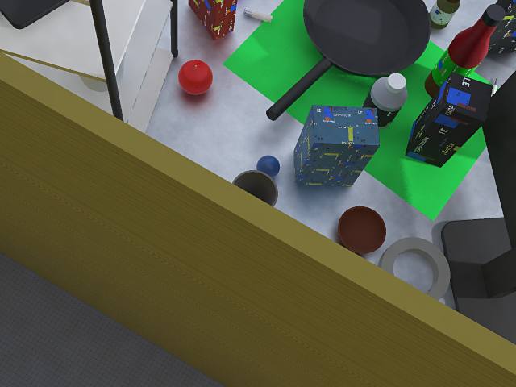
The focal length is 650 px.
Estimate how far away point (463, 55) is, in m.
1.074
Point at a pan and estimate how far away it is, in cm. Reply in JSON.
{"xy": [360, 39], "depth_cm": 122.8}
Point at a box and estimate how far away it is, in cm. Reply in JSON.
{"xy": [449, 119], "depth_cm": 101.2}
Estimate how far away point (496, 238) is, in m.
1.113
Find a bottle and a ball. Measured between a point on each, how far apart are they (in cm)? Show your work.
Bottle: pixel (465, 49), depth ~ 106.6 cm
Ball: pixel (268, 165), depth ~ 108.0 cm
Gap across the image ~ 37.3 cm
Depth gap = 108.0 - 106.6 = 1.4 cm
Straight-line distance = sqrt(gap across the image**2 + depth gap**2) = sqrt(37.3**2 + 1.4**2) = 37.3 cm
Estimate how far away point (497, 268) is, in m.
1.035
